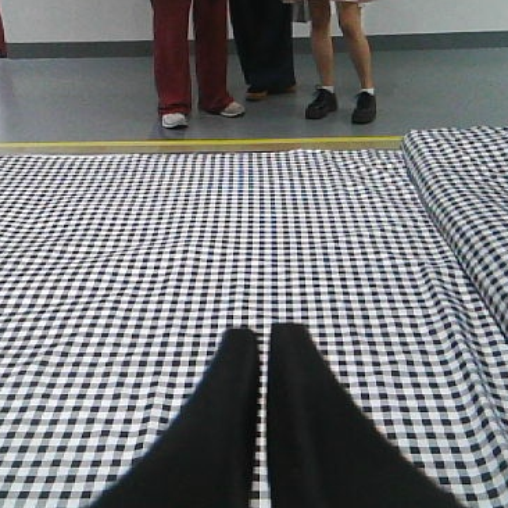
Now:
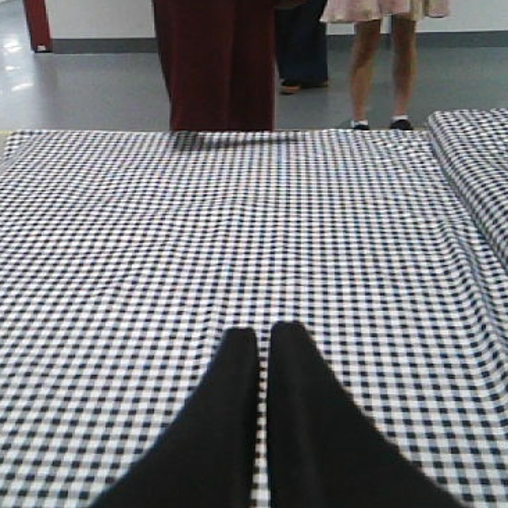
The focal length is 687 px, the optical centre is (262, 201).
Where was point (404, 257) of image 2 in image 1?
[383, 311]
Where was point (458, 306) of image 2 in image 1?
[448, 376]
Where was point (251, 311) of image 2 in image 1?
hidden
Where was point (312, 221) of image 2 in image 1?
[278, 265]
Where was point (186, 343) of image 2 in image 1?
[123, 439]
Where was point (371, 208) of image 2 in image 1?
[344, 248]
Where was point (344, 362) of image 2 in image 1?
hidden
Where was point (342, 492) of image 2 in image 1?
on the gripper
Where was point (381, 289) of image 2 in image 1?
[357, 355]
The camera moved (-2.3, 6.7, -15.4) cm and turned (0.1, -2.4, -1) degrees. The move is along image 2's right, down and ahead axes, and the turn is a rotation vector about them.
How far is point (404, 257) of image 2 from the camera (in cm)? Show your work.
Match in image 1: (383, 311)
Lens distortion: small
With the camera's turn undone = (383, 311) rotated by (-0.1, 2.4, 1) degrees = (411, 316)
Shift in y = 316 - 257 = 59 px
Pixels from centre = 316 - 201 = 115 px
Depth = (focal length * move down - pixels from centre * move ahead) / shift = (687 * 6.7 - 115 * (-15.4)) / 59 = (4602.9 - (-1771)) / 59 = 6373.9 / 59 = 108.0 cm
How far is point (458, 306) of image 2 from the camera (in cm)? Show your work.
Match in image 1: (448, 376)
Lens distortion: small
With the camera's turn undone = (448, 376) rotated by (-0.1, 2.4, 1) degrees = (476, 383)
Shift in y = 383 - 306 = 77 px
Pixels from centre = 383 - 201 = 182 px
Depth = (focal length * move down - pixels from centre * move ahead) / shift = (687 * 6.7 - 182 * (-15.4)) / 77 = (4602.9 - (-2802.8)) / 77 = 7405.7 / 77 = 96.2 cm
